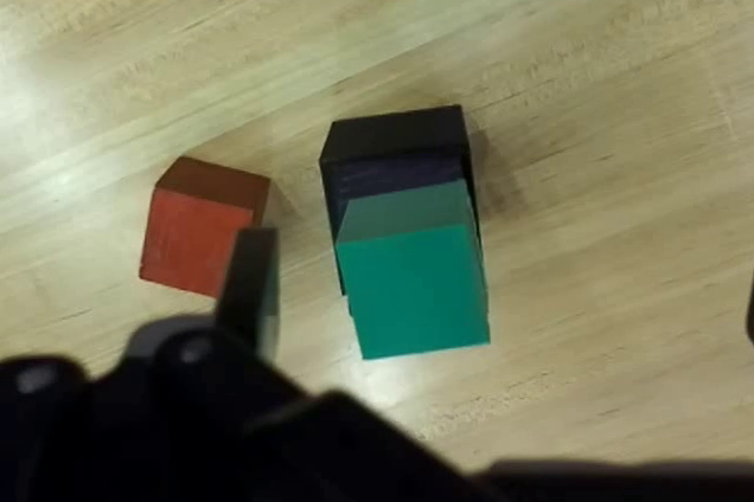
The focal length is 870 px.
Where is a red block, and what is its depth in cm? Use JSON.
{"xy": [197, 235], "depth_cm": 41.5}
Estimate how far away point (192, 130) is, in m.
0.454
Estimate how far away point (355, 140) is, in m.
0.401
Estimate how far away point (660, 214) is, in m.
0.447
